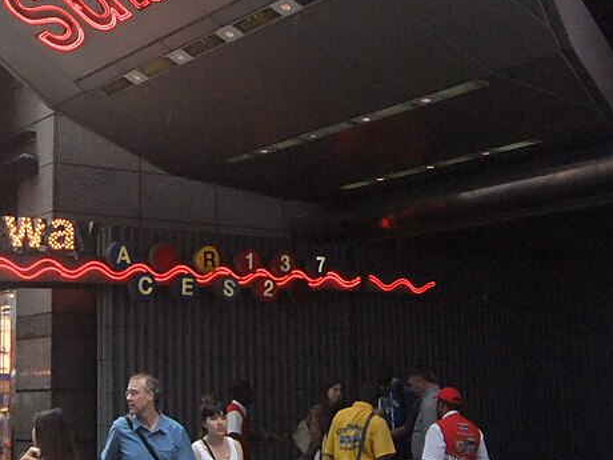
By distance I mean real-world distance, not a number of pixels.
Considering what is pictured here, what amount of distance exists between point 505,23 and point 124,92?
195 inches

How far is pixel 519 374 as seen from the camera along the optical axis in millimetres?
19683

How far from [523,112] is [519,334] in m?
8.59

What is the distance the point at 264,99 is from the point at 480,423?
9049mm

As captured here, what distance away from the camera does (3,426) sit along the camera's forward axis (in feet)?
51.5

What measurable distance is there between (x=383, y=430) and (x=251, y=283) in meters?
5.55

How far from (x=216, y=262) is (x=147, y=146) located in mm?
2098

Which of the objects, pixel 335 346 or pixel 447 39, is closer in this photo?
pixel 447 39

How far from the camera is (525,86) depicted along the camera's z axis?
11045mm

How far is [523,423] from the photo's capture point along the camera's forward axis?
19659 mm

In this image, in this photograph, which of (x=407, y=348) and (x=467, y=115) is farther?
(x=407, y=348)

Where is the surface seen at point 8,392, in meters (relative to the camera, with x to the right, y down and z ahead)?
(-4.33, 2.35, 15.47)

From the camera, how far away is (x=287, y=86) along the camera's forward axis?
11.7m

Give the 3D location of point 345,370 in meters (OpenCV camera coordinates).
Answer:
(0.61, 2.17, 16.90)

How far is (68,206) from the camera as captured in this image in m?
14.5

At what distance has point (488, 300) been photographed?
19368 mm

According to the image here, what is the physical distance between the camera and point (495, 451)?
19.1 metres

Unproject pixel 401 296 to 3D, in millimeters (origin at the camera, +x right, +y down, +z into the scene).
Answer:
(1579, 1092, 17890)

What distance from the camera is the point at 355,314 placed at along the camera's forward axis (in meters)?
17.2

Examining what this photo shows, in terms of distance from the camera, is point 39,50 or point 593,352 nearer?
point 39,50

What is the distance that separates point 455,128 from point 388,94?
55.2 inches

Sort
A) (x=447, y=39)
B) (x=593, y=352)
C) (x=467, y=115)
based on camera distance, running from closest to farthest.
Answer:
1. (x=447, y=39)
2. (x=467, y=115)
3. (x=593, y=352)

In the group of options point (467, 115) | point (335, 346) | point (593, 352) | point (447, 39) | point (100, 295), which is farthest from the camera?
point (593, 352)
